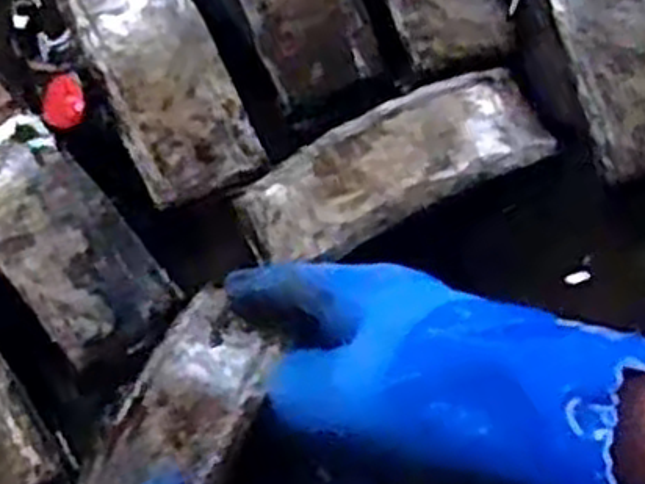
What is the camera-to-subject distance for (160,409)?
0.493m

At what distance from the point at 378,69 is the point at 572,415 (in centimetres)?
28.6

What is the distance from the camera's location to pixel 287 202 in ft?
1.774

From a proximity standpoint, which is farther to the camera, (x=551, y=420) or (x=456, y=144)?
(x=456, y=144)

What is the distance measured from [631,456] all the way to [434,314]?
10.2 cm

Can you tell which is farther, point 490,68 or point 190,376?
point 490,68

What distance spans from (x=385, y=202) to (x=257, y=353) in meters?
0.094

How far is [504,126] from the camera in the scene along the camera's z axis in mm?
547

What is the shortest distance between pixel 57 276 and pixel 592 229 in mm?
266

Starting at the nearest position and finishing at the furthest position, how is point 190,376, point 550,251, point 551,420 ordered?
point 551,420 < point 190,376 < point 550,251

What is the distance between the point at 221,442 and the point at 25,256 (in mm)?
135

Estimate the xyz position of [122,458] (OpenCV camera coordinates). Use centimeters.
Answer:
(-8.9, 9.7, 49.4)

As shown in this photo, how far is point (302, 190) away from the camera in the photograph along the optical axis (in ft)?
1.765

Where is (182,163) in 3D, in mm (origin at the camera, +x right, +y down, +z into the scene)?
(-71, -40, 561)

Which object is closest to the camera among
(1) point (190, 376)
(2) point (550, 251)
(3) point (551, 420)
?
(3) point (551, 420)

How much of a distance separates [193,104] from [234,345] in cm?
13.0

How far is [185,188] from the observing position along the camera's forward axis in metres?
0.563

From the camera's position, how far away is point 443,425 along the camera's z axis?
38.1 cm

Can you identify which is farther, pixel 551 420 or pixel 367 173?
pixel 367 173

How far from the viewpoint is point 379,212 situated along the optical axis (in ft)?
1.707

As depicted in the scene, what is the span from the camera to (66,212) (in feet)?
1.773

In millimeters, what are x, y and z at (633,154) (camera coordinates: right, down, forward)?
(155, -44, 537)

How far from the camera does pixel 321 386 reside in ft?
1.451
